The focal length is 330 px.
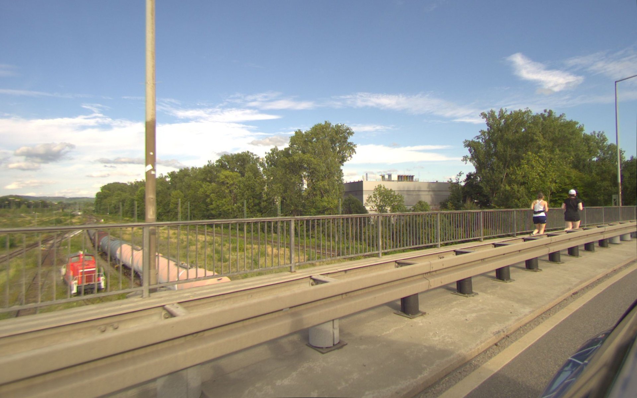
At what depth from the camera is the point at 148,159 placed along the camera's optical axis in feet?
15.8

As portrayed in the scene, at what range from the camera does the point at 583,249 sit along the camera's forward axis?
8764mm

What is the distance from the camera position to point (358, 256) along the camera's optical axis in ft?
180

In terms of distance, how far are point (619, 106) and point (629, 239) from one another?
13954mm

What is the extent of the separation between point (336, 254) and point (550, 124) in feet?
197

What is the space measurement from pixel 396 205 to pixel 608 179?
38.4m

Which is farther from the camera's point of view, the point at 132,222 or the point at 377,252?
the point at 377,252

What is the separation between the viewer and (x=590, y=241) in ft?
28.5

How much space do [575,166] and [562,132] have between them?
979 cm

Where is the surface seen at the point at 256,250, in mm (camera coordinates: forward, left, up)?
(61184, 10652, -9942)

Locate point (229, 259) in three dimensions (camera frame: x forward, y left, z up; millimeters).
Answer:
(57360, 14706, -10837)

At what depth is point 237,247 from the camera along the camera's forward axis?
219 feet

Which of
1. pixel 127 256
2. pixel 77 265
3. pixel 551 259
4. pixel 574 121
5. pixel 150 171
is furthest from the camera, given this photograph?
pixel 574 121

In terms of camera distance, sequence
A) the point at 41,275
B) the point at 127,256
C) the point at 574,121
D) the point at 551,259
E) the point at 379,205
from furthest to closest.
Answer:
the point at 574,121
the point at 379,205
the point at 41,275
the point at 127,256
the point at 551,259

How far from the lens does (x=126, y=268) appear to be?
4885cm

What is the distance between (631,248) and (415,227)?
20.5ft

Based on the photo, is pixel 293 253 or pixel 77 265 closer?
pixel 77 265

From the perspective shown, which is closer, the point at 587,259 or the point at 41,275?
the point at 587,259

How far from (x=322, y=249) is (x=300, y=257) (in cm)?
1789

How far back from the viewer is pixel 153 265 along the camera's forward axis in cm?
3585

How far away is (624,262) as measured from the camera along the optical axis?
726 centimetres

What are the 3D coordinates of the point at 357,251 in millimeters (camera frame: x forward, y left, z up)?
(69424, -9026, -11490)

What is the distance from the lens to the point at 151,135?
15.8ft
